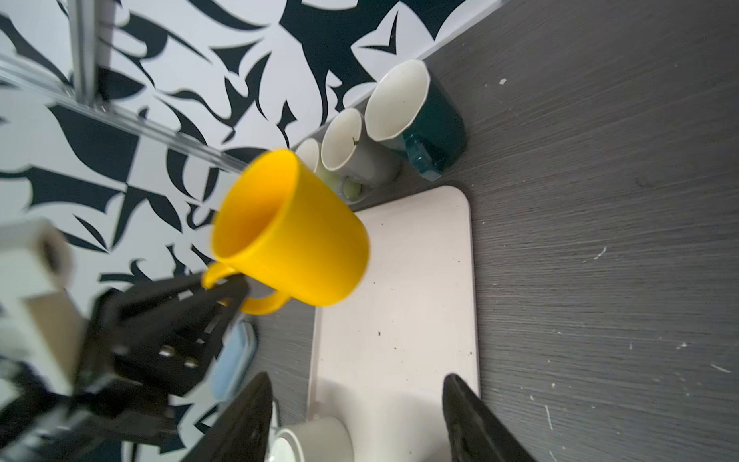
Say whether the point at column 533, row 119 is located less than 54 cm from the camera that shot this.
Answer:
yes
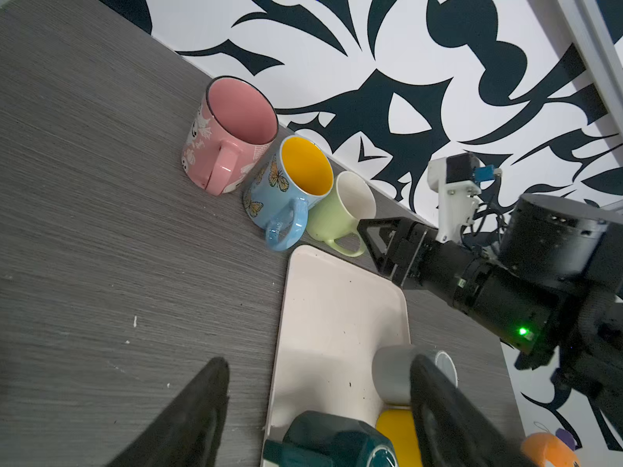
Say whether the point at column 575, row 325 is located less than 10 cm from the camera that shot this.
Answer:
no
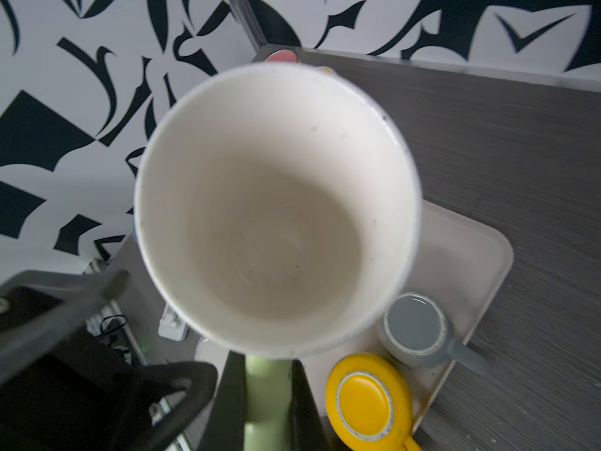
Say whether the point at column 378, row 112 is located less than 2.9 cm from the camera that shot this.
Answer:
no
